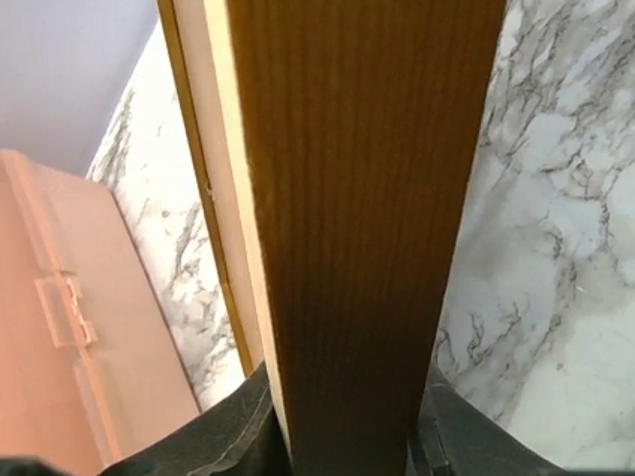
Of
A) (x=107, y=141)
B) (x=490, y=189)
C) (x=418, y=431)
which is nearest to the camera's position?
(x=418, y=431)

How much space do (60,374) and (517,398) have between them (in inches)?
14.18

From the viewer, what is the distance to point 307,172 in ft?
0.195

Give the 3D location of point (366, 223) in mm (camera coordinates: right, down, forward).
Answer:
(5, -2, 65)

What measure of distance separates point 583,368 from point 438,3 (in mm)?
349

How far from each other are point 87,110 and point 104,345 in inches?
12.38

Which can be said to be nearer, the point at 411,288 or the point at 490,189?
the point at 411,288

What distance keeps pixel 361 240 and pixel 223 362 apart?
517 mm

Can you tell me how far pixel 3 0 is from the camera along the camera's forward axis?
60.2 centimetres

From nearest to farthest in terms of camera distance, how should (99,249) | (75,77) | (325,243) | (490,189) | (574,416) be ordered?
1. (325,243)
2. (574,416)
3. (490,189)
4. (99,249)
5. (75,77)

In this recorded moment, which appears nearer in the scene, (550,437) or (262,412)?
(262,412)

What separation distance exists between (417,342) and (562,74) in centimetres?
35.3

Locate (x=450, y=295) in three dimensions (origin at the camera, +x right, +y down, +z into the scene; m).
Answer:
(0.095, 0.041, 0.414)

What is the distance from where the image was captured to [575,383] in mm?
348

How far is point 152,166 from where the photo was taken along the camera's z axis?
0.669 meters

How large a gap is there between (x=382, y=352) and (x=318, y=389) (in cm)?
1.1

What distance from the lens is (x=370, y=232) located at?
0.216ft

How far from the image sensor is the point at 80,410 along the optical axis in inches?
18.84

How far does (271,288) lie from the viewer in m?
0.069

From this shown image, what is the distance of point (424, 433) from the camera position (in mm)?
87

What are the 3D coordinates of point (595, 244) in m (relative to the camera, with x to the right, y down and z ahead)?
(0.174, 0.004, 0.351)

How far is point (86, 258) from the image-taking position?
588 mm
